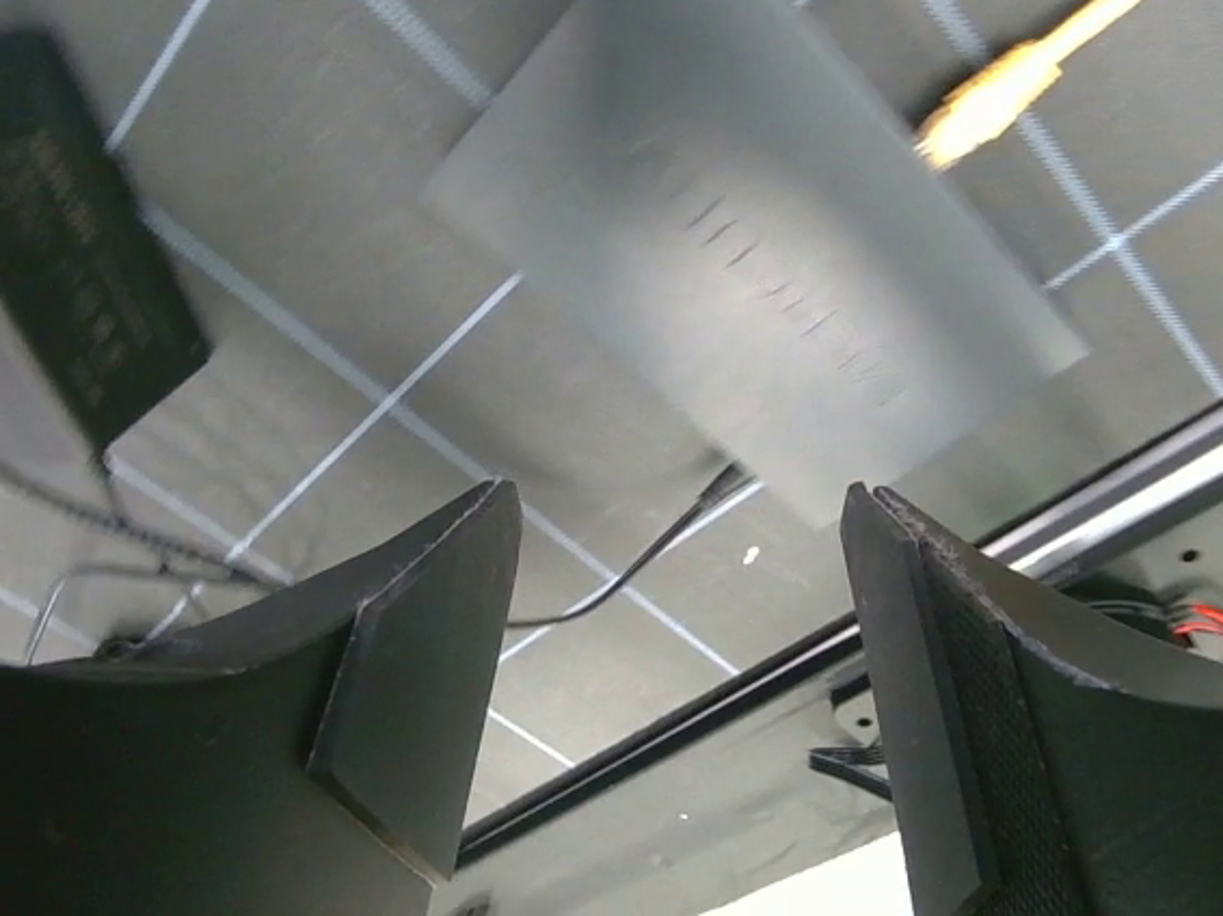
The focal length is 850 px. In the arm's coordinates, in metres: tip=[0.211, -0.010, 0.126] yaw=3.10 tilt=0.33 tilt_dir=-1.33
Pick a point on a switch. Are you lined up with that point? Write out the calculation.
Switch: pixel (759, 292)
Spot straight below the gripper: (719, 280)
Error right in the image ≈ 0.011 m
Error up in the image ≈ -0.003 m
Image right, in the arm's axes = (cos(yaw), sin(yaw)) = (cos(3.10), sin(3.10)) = (-0.999, 0.042)
Image up, in the arm's axes = (-sin(yaw), cos(yaw)) = (-0.042, -0.999)
Move = error right * image right + error up * image up = 0.011 * (-0.999, 0.042) + (-0.003) * (-0.042, -0.999) = (-0.011, 0.003) m
Goal = tip + move = (0.211, -0.010) + (-0.011, 0.003) = (0.200, -0.007) m
Distance to move = sqrt((-0.011)^2 + 0.003^2) = 0.011 m
Lined up (within 0.02 m)? 0.011 < 0.02, so yes
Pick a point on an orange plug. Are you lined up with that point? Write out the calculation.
Orange plug: pixel (984, 104)
Spot straight below the gripper: (719, 280)
Error right in the image ≈ 0.064 m
Error up in the image ≈ 0.046 m
Image right, in the arm's axes = (cos(yaw), sin(yaw)) = (cos(3.10), sin(3.10)) = (-0.999, 0.042)
Image up, in the arm's axes = (-sin(yaw), cos(yaw)) = (-0.042, -0.999)
Move = error right * image right + error up * image up = 0.064 * (-0.999, 0.042) + 0.046 * (-0.042, -0.999) = (-0.066, -0.043) m
Goal = tip + move = (0.211, -0.010) + (-0.066, -0.043) = (0.145, -0.053) m
Distance to move = sqrt((-0.066)^2 + (-0.043)^2) = 0.079 m
Lined up (within 0.02 m)? 0.079 >= 0.02, so no
